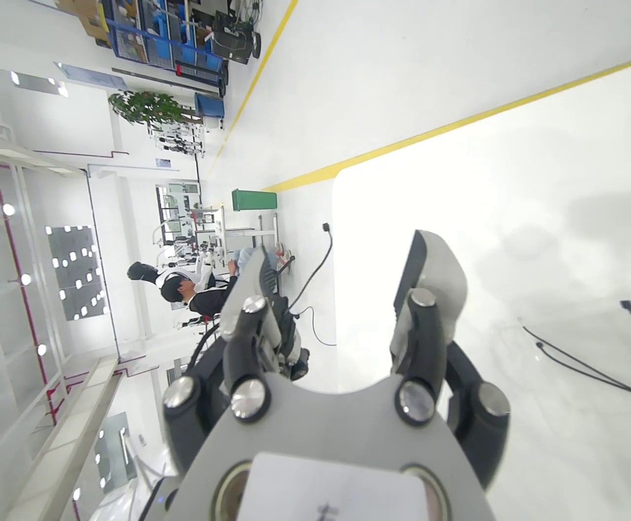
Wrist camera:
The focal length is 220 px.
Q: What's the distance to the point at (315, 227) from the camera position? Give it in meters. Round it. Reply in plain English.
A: The distance between the lens and the point at (315, 227) is 1.94 m.
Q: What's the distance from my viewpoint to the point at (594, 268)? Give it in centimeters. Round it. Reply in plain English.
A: The range from the camera to the point at (594, 268) is 18 cm.
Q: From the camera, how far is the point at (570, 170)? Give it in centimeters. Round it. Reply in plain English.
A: The camera is separated from the point at (570, 170) by 19 cm.
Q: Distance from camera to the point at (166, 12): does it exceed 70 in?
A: yes
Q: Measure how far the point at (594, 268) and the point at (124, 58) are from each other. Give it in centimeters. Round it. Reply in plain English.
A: As the crow flies, the point at (594, 268) to the point at (124, 58) is 551 cm.
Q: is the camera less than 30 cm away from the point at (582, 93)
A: yes
